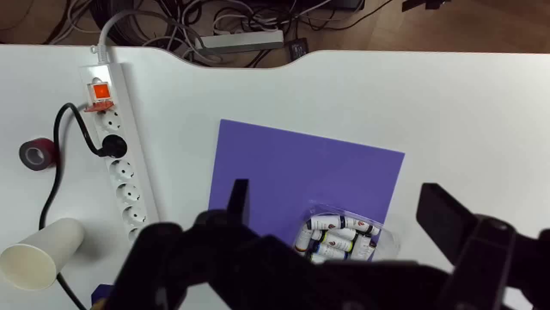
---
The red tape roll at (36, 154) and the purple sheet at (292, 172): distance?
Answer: ~43.2 cm
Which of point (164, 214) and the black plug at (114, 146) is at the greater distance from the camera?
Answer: Point (164, 214)
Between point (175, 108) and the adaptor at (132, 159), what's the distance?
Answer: ~10.8 cm
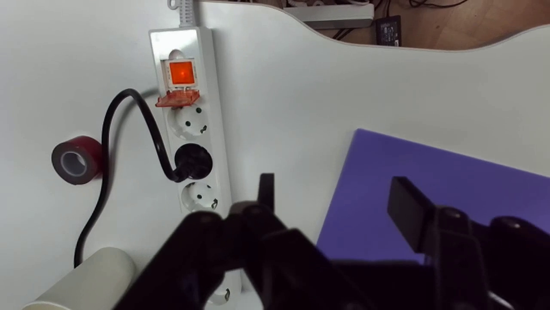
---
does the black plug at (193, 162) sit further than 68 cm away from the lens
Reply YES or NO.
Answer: NO
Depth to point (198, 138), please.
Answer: ~31.5 cm
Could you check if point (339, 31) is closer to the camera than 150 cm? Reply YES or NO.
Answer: YES
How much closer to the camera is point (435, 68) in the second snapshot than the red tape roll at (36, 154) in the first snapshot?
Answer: 22.1 cm
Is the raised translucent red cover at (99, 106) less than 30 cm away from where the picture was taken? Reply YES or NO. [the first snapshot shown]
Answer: NO
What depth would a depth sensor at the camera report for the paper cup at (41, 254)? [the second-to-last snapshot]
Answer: ~49.1 cm
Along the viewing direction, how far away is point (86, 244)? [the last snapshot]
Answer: ~41.9 cm
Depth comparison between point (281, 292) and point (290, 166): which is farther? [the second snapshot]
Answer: Point (290, 166)
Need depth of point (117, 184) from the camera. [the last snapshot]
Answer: ~38.3 cm
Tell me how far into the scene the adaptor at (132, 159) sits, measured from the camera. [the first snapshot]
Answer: ~51.8 cm
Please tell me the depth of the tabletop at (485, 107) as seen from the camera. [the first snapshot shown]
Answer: ~52.9 cm
